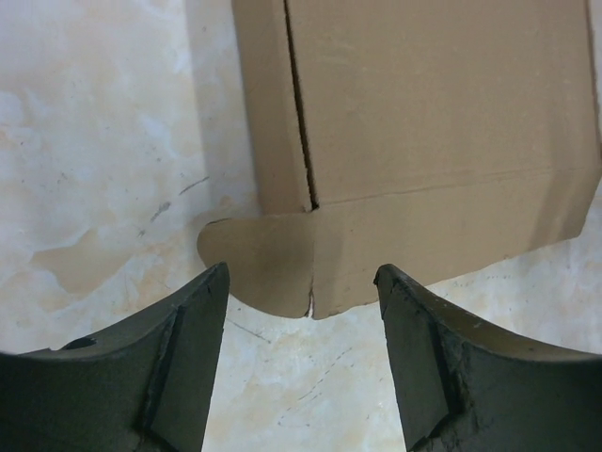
Relative to my fingers, the box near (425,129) is on my right.
In the pointing direction, the distance still to close between the jaws and the box is 8.7 cm.
